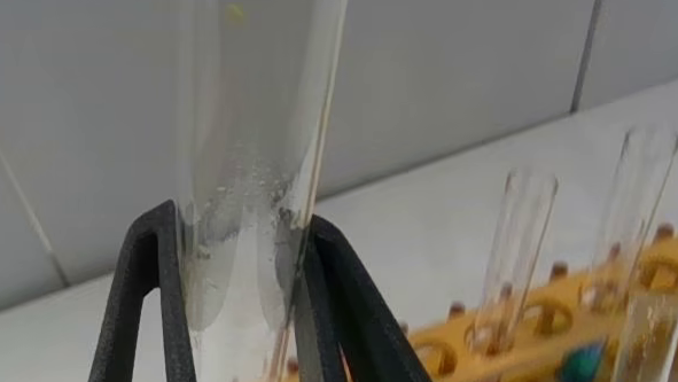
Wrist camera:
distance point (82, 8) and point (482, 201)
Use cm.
30.5
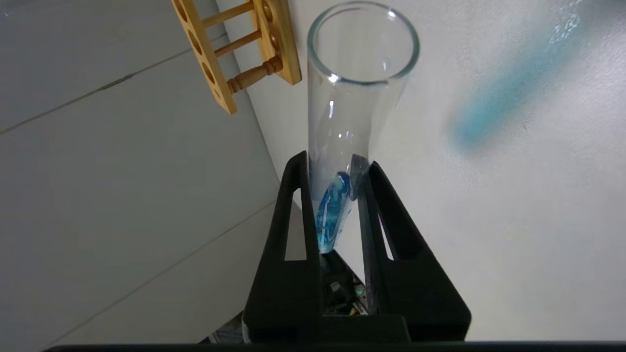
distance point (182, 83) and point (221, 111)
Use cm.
8.8
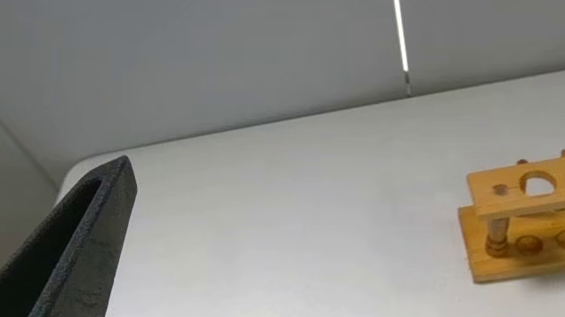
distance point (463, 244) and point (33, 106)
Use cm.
43.6
